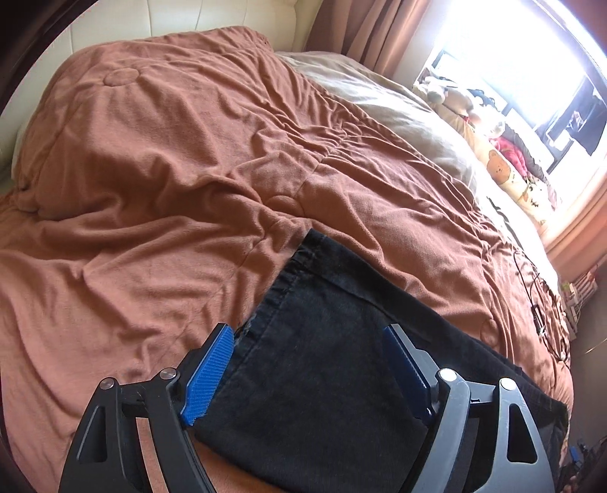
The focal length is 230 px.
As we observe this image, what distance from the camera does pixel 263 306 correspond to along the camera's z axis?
0.21 metres

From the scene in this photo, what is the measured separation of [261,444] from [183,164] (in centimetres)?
28.3

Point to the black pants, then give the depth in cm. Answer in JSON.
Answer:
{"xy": [326, 364], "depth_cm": 20.0}

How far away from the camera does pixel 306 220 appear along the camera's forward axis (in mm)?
280

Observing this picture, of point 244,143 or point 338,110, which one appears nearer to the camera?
point 244,143

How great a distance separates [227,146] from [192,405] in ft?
0.97

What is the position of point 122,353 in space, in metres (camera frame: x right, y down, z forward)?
(-0.157, 0.078, 0.145)

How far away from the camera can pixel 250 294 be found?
21.8cm

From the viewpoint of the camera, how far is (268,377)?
178 millimetres

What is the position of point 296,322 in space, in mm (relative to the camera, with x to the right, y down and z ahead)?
(-7, 55, 214)

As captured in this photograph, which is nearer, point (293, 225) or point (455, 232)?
point (293, 225)

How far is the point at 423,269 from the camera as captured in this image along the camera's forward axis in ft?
0.99

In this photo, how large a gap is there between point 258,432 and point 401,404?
142mm

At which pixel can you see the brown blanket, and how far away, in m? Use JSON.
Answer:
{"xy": [171, 152], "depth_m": 0.212}

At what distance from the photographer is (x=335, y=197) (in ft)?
0.96

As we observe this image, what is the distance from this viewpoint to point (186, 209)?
0.23 meters

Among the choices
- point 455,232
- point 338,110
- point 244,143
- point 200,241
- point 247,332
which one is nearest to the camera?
point 247,332

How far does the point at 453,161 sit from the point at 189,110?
654 mm

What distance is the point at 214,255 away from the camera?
0.774ft
